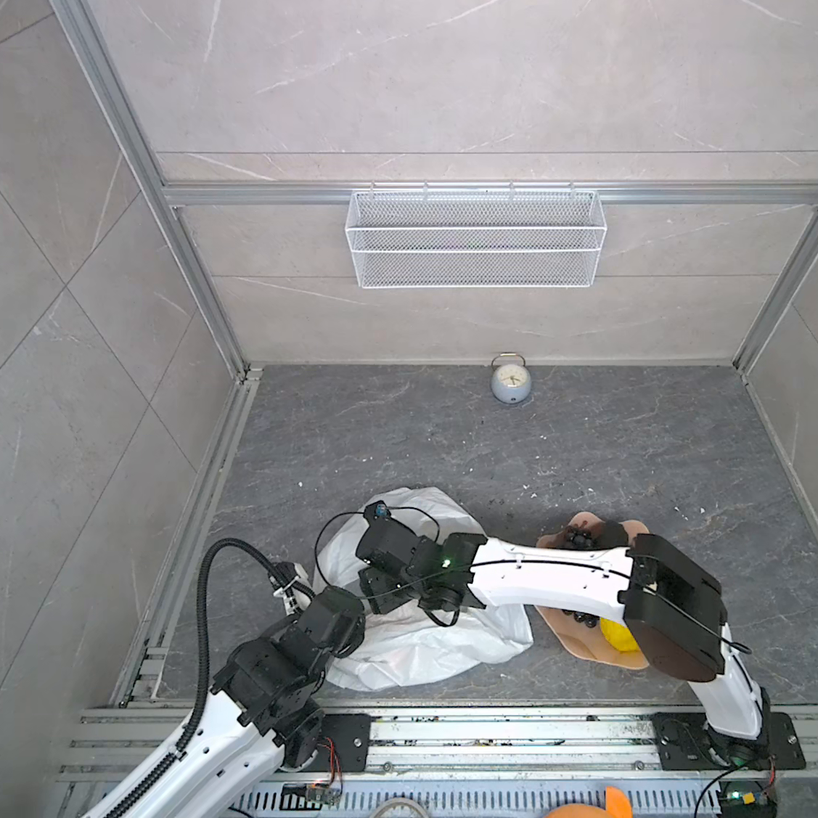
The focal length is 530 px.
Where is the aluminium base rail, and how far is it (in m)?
(371, 763), 0.738 m
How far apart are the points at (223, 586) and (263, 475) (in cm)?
22.1
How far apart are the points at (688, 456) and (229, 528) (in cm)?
89.8
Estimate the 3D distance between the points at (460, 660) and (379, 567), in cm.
23.1
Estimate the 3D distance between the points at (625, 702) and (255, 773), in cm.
52.0
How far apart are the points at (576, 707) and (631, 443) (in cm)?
51.2
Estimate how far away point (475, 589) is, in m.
0.586
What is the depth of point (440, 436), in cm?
110.0
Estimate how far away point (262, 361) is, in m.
1.260
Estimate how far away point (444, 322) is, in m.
1.168
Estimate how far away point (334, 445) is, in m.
1.086
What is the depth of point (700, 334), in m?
1.209
